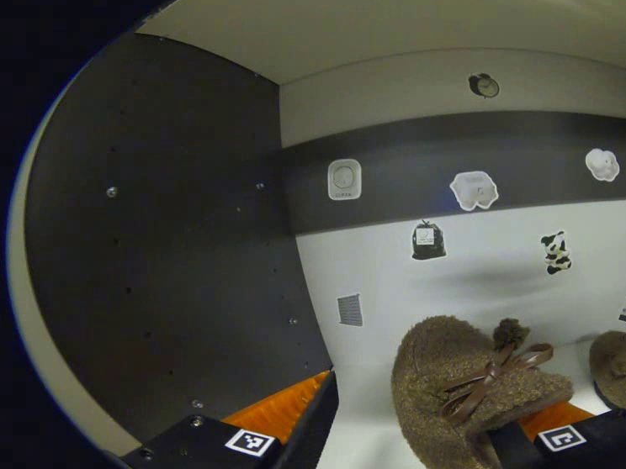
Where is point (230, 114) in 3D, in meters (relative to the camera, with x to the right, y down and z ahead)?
(-0.089, -0.129, 0.232)

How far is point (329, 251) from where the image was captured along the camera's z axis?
30.2 centimetres

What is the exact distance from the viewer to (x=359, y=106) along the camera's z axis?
0.875 ft

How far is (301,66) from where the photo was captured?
27.2 centimetres

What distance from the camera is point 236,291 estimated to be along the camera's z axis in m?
0.22

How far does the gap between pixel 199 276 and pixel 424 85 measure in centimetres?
29.4

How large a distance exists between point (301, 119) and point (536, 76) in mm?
280

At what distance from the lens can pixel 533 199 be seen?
0.20 m

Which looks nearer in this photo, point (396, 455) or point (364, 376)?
point (396, 455)

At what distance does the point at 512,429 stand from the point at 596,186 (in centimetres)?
29.0

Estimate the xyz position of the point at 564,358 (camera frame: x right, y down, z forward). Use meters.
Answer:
(0.270, 0.161, 0.170)

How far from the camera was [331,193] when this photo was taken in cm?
29.2

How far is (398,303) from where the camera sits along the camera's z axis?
0.28 meters

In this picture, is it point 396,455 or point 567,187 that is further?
point 567,187

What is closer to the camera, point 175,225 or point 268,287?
point 175,225

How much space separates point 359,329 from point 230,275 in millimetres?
176

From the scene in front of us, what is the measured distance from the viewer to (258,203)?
0.27m

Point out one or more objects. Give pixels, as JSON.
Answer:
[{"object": "white shelf", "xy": [361, 464]}, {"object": "brown furry shoe", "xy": [453, 397]}]
